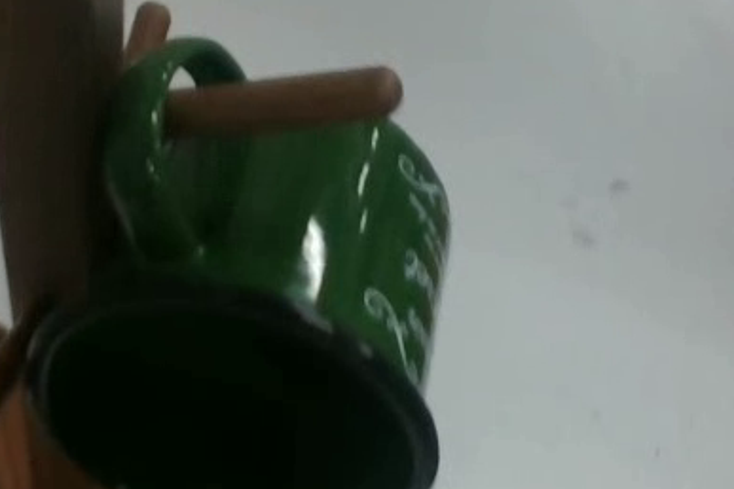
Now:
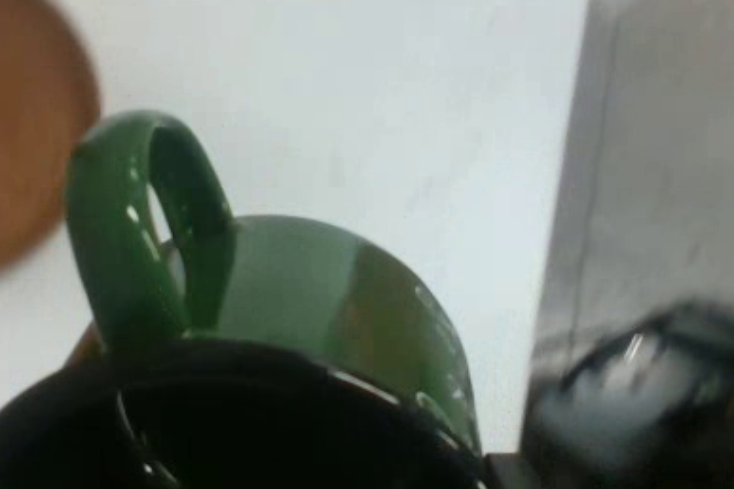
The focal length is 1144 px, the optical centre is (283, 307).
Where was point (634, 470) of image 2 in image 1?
out of view
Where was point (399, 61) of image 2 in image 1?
[572, 488]
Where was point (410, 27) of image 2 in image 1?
[581, 455]
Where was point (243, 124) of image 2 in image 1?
out of view
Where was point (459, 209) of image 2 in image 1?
out of view
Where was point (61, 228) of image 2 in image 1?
out of view
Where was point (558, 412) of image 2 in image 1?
out of view
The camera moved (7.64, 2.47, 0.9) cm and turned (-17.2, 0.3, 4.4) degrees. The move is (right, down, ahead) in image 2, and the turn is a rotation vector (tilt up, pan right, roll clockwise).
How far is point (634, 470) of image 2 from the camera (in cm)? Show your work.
Match in image 1: out of view, so can't triangulate
Estimated depth ≈ 86.3 cm
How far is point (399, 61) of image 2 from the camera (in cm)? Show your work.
Match in image 1: (572, 488)
Lens distortion: small
Without the rotation = (572, 488) rotated by (17.2, -0.3, -4.4) degrees = (566, 120)
Disparity in x = 566 − 399 = 167 px
Pixels from centre = 566 − 283 = 283 px
Depth = (focal length × move right − pixels from centre × move ahead) ÷ disparity = (1144 × 7.64 − 283 × 0.9) ÷ 167 = (8740.16 − 254.7) ÷ 167 = 8485.46 ÷ 167 = 50.8 cm
